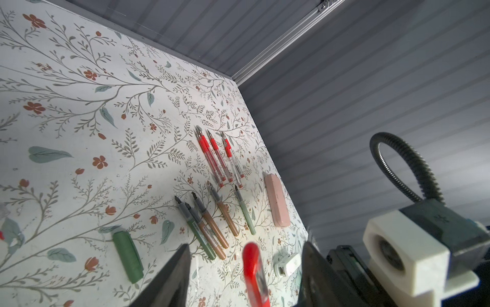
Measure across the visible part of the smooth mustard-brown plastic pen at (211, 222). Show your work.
Real span ≈ 12.0 cm
Edge pixels: (191, 192), (227, 247)
Span in the image = √((227 - 191)² + (247 - 192)²) = 66 px
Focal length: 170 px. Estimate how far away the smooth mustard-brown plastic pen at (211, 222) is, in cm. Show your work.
Depth = focal length · real span / span in the image = 170 · 12.0 / 66 = 30.9 cm
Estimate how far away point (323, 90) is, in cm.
68.9
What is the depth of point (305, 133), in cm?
74.2
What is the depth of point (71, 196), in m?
0.19
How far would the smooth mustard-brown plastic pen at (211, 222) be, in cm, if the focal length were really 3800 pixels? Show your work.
Depth = focal length · real span / span in the image = 3800 · 12.0 / 66 = 690.9 cm
